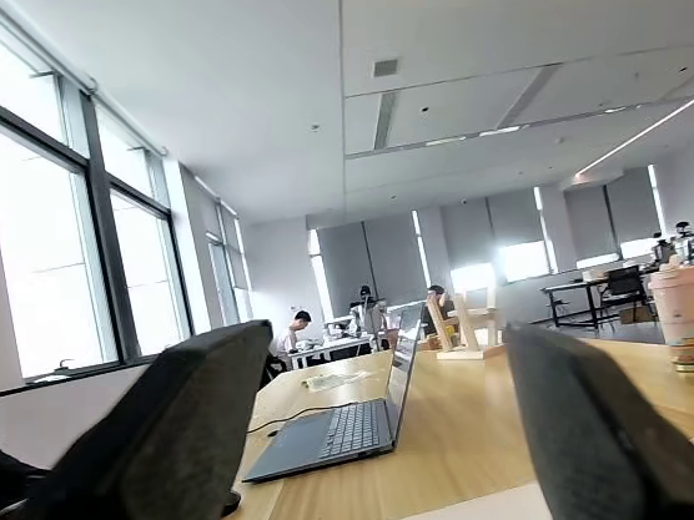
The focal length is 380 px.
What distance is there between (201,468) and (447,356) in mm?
1001

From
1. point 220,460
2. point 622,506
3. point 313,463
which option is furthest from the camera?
point 313,463

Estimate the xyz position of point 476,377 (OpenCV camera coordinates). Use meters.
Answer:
(0.266, 0.241, 0.742)

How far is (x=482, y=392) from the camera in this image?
64.2 centimetres

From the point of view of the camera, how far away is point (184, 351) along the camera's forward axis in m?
0.070

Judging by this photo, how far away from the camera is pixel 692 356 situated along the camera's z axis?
508mm

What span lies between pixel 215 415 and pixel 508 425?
508 millimetres

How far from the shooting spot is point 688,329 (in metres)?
0.515

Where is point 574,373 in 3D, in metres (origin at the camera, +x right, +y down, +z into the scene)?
(0.039, 0.019, 0.061)

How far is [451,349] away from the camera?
3.337 ft

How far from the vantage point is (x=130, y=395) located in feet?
0.204

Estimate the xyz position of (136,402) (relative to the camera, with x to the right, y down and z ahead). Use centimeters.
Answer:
(-3.3, 2.3, 6.1)

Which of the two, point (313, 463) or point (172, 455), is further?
point (313, 463)

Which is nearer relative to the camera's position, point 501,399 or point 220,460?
point 220,460

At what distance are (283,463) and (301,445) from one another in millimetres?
60

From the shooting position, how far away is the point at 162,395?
0.061m

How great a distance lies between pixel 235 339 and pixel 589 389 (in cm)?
6.7

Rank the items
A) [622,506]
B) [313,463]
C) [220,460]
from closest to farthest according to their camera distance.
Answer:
[622,506], [220,460], [313,463]

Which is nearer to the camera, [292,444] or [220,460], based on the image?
[220,460]

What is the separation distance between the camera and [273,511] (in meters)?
0.409

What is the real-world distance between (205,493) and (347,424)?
1.987 feet

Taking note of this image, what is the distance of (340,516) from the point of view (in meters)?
0.365

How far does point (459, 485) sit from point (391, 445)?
0.153 metres
